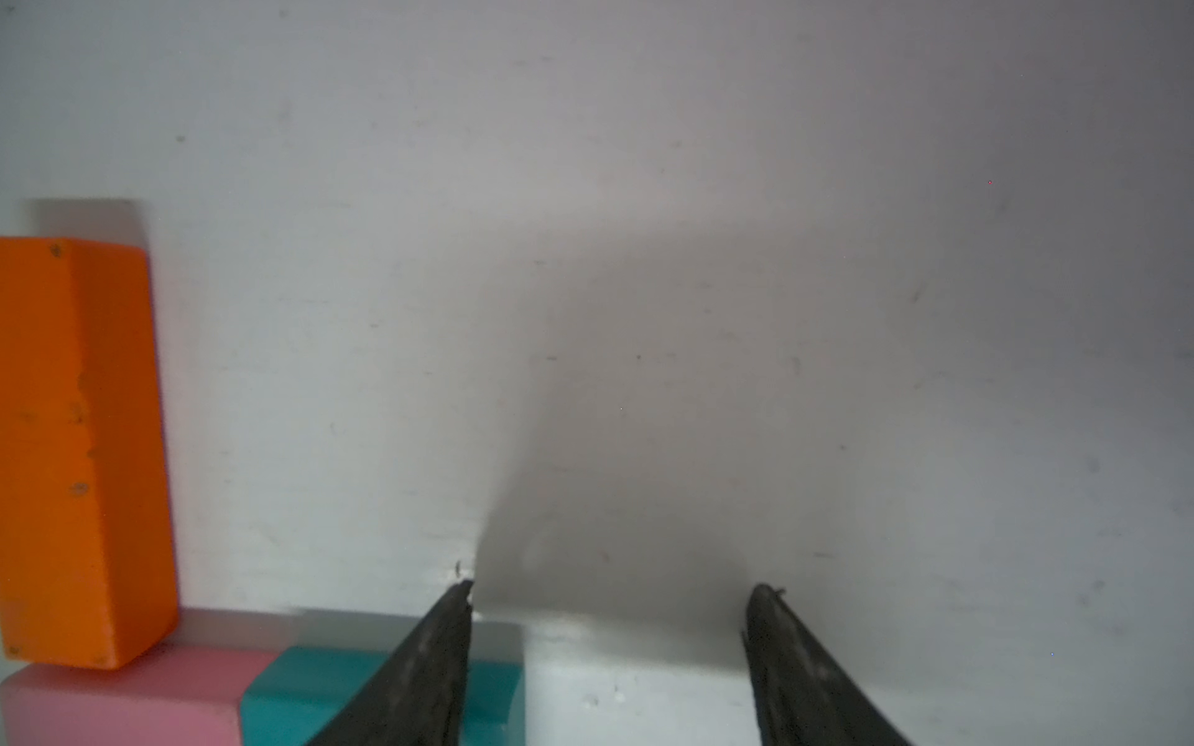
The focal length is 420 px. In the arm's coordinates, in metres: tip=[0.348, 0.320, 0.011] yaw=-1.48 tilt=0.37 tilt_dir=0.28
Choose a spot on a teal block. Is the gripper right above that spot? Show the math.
Teal block: pixel (313, 679)
Spot straight below the gripper: (618, 606)
Error right in the image ≈ -0.067 m
Error up in the image ≈ -0.013 m
Image right, in the arm's axes = (cos(yaw), sin(yaw)) = (cos(-1.48), sin(-1.48)) = (0.091, -0.996)
Image up, in the arm's axes = (-sin(yaw), cos(yaw)) = (0.996, 0.091)
Move = error right × image right + error up × image up = -0.067 × (0.091, -0.996) + (-0.013) × (0.996, 0.091) = (-0.019, 0.066) m
Target = tip + move = (0.348, 0.320) + (-0.019, 0.066) = (0.329, 0.386) m
Length of the move = √((-0.019)² + 0.066²) = 0.069 m
Lined up (within 0.02 m)? 0.069 ≥ 0.02, so no
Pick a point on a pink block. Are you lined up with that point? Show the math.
Pink block: pixel (171, 697)
Spot straight below the gripper: (618, 606)
Error right in the image ≈ -0.096 m
Error up in the image ≈ -0.014 m
Image right, in the arm's axes = (cos(yaw), sin(yaw)) = (cos(-1.48), sin(-1.48)) = (0.091, -0.996)
Image up, in the arm's axes = (-sin(yaw), cos(yaw)) = (0.996, 0.091)
Move = error right × image right + error up × image up = -0.096 × (0.091, -0.996) + (-0.014) × (0.996, 0.091) = (-0.023, 0.094) m
Target = tip + move = (0.348, 0.320) + (-0.023, 0.094) = (0.325, 0.414) m
Length of the move = √((-0.023)² + 0.094²) = 0.097 m
Lined up (within 0.02 m)? 0.097 ≥ 0.02, so no
